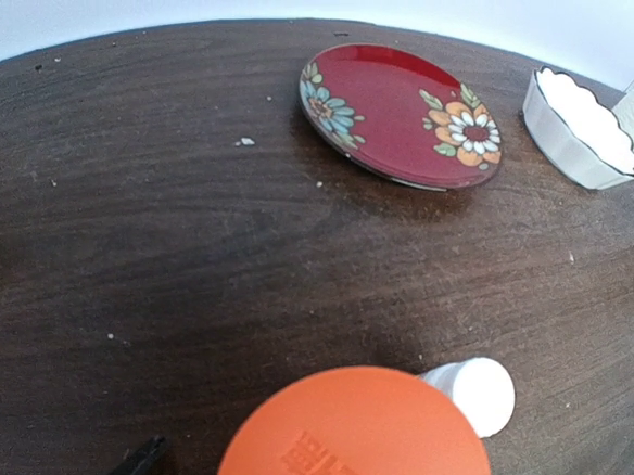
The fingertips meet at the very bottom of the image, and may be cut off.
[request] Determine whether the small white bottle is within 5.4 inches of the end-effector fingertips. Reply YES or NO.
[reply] YES.
